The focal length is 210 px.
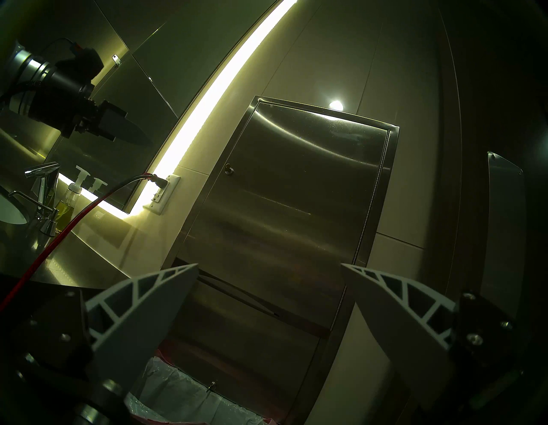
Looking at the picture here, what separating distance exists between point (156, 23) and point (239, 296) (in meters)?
1.41

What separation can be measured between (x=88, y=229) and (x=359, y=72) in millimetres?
1006

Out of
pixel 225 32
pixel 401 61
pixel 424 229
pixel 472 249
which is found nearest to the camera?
pixel 472 249

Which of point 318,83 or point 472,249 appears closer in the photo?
point 472,249

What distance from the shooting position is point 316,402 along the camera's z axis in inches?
14.01

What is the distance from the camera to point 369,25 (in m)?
0.70

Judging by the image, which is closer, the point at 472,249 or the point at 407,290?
the point at 407,290

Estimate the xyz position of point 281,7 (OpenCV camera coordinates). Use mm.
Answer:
(51, -961, 826)

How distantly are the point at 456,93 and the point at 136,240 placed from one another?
1.03 meters

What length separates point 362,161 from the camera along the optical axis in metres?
0.50

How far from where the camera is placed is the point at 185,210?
54.3 centimetres

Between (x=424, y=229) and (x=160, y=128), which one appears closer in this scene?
(x=424, y=229)

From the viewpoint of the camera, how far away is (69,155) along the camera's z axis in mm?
641

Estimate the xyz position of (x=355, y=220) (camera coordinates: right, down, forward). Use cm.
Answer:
(19.0, 2.1, 45.7)

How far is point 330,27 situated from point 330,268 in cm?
91.7

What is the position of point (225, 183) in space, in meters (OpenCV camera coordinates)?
(-0.119, -0.071, 0.543)

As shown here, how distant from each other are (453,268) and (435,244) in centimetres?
6.5

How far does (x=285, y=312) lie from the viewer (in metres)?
0.42

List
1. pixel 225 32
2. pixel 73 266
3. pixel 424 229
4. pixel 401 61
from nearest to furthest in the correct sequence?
pixel 424 229
pixel 73 266
pixel 401 61
pixel 225 32

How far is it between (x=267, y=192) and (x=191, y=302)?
0.32m

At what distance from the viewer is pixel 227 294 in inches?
17.99

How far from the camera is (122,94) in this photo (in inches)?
28.06

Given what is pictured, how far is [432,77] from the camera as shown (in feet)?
1.88
